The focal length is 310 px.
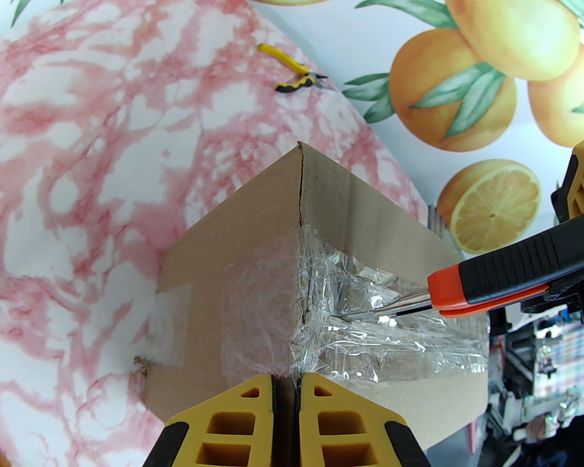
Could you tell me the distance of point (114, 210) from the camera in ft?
0.698

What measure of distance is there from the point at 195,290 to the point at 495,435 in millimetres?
1099

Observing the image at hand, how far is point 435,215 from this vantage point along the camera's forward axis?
0.664 metres

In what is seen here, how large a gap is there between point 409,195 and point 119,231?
53.8 centimetres

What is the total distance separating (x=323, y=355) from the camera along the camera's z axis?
9.9 centimetres

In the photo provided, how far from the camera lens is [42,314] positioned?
153mm

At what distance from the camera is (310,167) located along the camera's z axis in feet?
0.378

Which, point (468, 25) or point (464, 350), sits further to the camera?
point (468, 25)

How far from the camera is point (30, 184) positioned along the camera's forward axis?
0.167 meters

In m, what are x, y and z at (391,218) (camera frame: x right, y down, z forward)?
(0.052, -0.008, 0.144)

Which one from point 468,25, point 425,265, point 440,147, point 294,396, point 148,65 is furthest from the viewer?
point 440,147

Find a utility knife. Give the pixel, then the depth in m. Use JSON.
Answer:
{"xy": [501, 268], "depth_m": 0.072}

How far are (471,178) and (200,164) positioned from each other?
59.0 cm

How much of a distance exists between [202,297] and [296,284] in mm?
68

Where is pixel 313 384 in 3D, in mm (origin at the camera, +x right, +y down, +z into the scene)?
(8, 42, 80)

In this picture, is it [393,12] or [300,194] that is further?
[393,12]

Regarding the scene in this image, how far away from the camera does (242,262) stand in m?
0.123

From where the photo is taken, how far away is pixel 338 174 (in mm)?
125
